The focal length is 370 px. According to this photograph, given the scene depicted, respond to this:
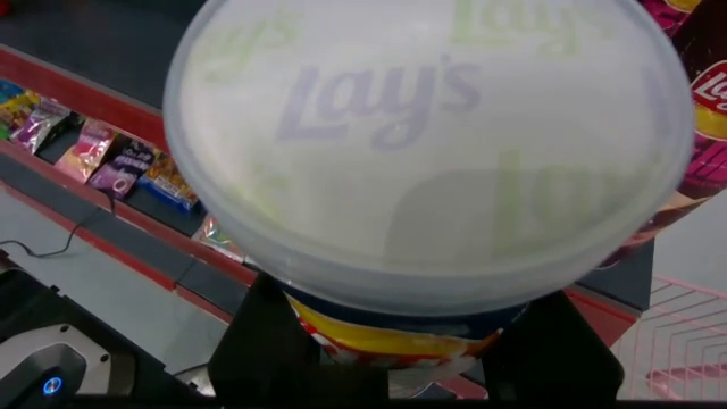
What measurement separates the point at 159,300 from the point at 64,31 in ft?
2.996

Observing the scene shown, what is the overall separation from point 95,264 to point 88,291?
0.091 metres

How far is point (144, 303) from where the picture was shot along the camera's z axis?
1185 mm

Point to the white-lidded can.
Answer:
(426, 148)

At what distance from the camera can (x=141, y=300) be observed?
3.907ft

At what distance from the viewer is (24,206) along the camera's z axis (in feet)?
4.514

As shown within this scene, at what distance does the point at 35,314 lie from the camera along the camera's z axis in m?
0.396

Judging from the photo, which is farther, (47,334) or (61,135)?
(61,135)

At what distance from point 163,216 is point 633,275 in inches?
32.19

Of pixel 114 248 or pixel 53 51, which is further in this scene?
pixel 114 248

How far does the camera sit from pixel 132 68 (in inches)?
17.16

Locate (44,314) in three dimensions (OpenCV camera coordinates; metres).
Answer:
(-0.334, 0.116, 0.397)

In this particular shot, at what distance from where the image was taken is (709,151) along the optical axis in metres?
0.178

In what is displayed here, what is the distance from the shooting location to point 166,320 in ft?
3.791

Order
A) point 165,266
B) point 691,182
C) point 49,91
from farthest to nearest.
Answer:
point 165,266, point 49,91, point 691,182

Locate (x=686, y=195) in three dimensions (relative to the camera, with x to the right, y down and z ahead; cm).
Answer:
(17.5, -0.5, 19.9)

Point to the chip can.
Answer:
(386, 335)

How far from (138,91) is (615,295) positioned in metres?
0.491

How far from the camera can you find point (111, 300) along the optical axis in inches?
47.23
